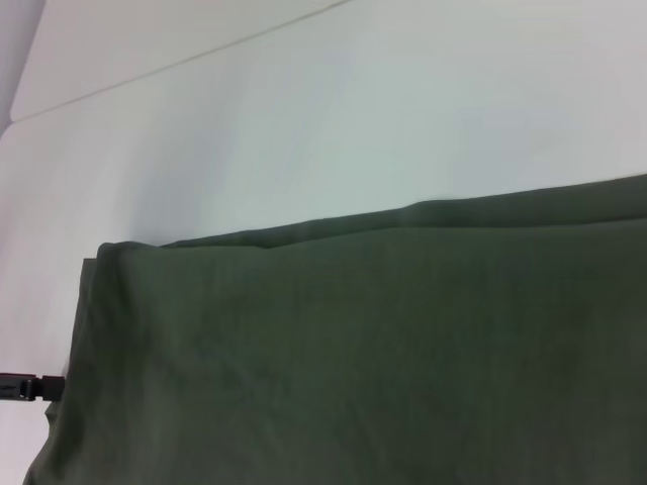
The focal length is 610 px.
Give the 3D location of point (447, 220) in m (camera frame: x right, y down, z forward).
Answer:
(0.067, -0.014, 0.348)

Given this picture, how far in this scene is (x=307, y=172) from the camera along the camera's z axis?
0.435 metres

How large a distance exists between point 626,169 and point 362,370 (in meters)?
0.173

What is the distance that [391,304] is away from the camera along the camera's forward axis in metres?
0.352

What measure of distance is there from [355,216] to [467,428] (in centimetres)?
15.1

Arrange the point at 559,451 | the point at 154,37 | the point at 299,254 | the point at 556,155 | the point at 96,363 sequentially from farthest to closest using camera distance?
the point at 154,37, the point at 96,363, the point at 299,254, the point at 556,155, the point at 559,451

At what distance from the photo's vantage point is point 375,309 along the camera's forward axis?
0.358 m

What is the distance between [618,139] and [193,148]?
35.2 cm

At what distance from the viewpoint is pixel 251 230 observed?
453 mm

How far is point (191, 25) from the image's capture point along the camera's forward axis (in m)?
0.609

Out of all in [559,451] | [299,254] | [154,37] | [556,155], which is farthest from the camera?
[154,37]

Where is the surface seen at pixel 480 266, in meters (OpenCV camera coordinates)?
(0.079, 0.011, 0.320)

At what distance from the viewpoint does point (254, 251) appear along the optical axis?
0.442 metres

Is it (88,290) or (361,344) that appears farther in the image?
(88,290)

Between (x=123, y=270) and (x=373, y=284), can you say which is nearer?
(x=373, y=284)

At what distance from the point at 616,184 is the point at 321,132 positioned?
0.685ft

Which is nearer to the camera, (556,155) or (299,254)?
(556,155)

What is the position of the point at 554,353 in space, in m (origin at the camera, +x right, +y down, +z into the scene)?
(0.104, 0.050, 0.285)

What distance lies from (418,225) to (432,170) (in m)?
0.036

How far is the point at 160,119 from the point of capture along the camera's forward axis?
0.590 meters

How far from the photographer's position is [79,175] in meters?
0.667

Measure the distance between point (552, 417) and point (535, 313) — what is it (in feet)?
0.157

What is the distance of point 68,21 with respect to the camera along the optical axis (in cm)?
83.0
